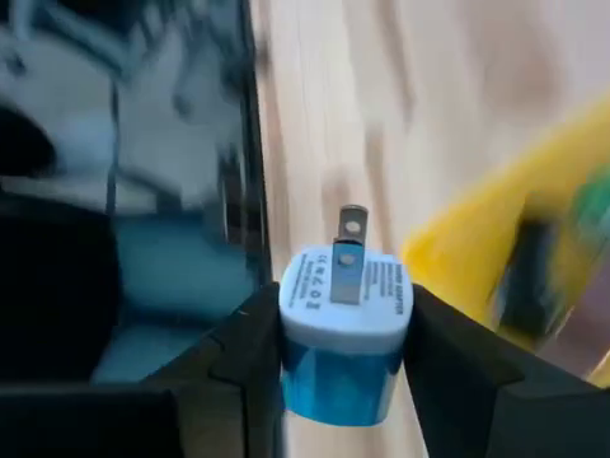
Prompt: Compared with the small blue-and-white plug block located at (342,333), is the yellow basket located at (555,275) farther from the camera?
Response: yep

Prompt: Between the prongs located at (348,248) and pixel (295,132), which is at greater depth?
Response: pixel (295,132)

Prompt: Which is nearer to us in this shot, pixel (381,247) or pixel (295,378)?
Response: pixel (295,378)

